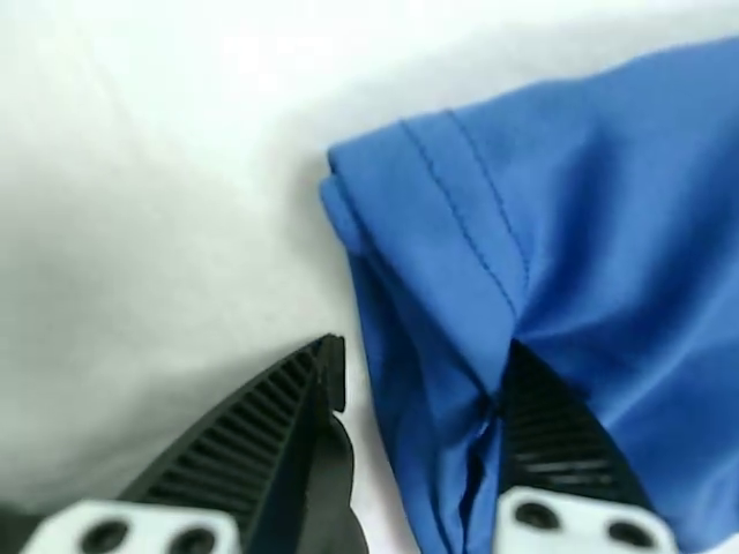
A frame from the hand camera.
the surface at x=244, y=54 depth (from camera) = 9.5cm.
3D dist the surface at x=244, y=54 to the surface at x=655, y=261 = 9.6cm.
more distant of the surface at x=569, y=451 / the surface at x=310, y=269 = The surface at x=310, y=269.
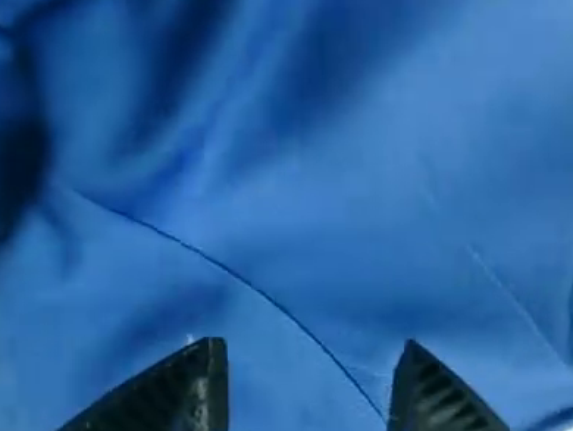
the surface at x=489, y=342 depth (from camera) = 18.0cm.
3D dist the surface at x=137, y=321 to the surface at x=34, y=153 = 4.8cm.
